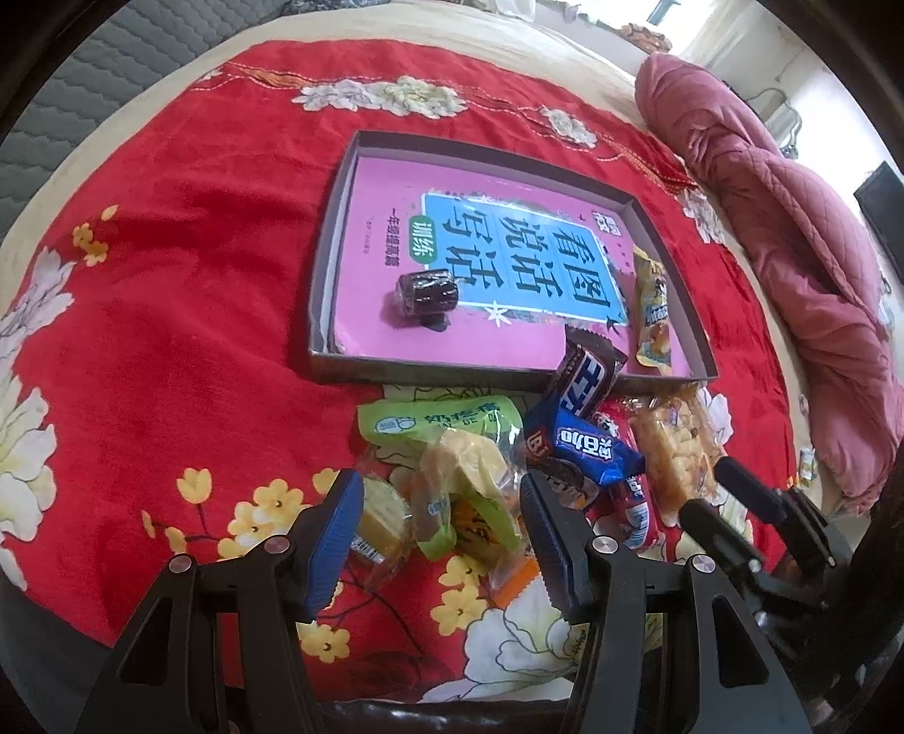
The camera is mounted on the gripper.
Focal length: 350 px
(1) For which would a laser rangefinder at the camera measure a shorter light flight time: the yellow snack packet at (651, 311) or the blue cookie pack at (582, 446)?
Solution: the blue cookie pack
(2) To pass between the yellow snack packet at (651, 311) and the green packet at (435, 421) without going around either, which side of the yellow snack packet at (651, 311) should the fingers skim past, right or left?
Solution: left
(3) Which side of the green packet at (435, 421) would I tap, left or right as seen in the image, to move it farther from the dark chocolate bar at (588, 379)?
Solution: right
